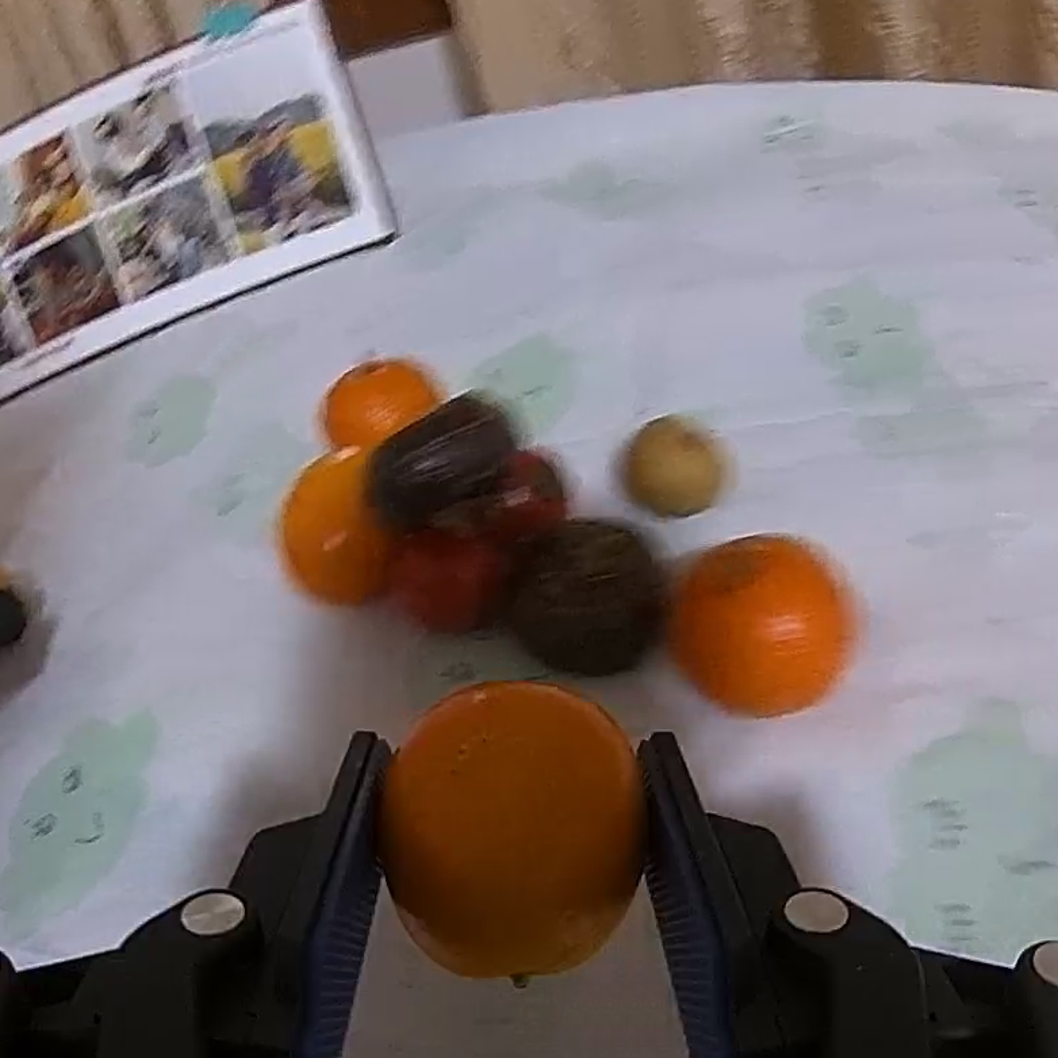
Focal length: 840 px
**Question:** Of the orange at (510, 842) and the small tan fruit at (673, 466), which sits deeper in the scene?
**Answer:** the small tan fruit

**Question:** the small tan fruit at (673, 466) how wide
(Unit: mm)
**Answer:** approx. 28 millimeters

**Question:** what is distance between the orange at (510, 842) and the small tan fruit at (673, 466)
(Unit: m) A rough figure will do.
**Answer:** approx. 0.13 meters

